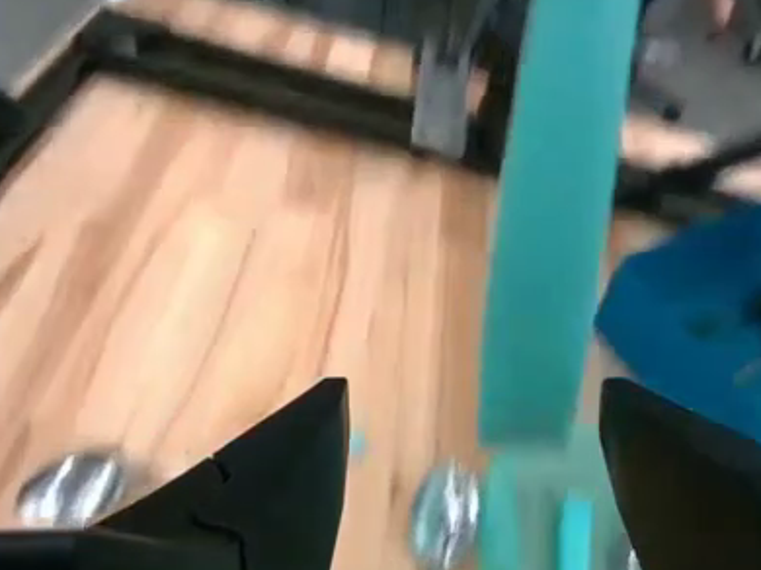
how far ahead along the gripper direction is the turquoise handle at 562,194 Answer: It's 0.6 centimetres.
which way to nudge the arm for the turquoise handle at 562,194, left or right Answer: right
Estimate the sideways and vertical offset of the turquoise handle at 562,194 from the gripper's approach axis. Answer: It's 1.3 centimetres right and 3.6 centimetres up.
